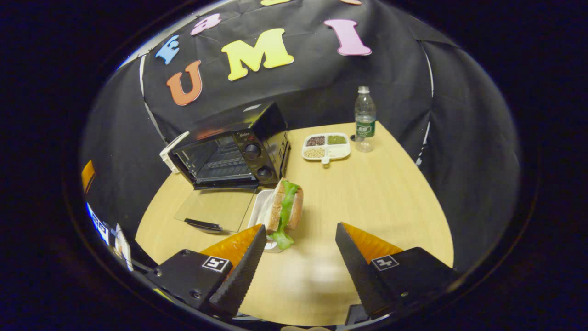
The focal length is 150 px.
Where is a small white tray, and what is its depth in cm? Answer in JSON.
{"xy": [337, 151], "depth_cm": 44.6}
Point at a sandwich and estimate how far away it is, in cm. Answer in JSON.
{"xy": [280, 213], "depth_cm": 19.3}
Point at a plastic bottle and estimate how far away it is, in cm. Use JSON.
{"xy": [364, 102], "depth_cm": 32.7}
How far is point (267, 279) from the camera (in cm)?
19.9
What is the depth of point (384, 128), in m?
0.51
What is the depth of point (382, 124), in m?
0.66
